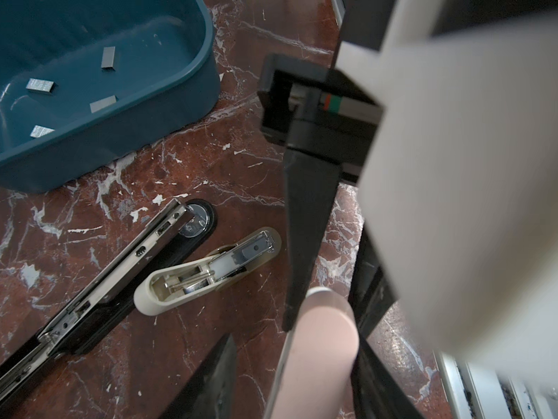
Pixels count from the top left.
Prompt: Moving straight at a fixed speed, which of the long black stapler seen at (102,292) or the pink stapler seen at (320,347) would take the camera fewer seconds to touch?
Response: the pink stapler

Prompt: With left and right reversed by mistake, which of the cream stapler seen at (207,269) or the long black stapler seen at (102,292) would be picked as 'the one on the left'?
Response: the cream stapler

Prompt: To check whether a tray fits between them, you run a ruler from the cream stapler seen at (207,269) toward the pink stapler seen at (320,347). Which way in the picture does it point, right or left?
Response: right

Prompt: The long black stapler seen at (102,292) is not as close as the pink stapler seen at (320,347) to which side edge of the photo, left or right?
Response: right

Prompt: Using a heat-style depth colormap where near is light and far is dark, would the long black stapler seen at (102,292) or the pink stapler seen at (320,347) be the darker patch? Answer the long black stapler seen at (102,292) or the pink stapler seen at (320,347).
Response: the long black stapler

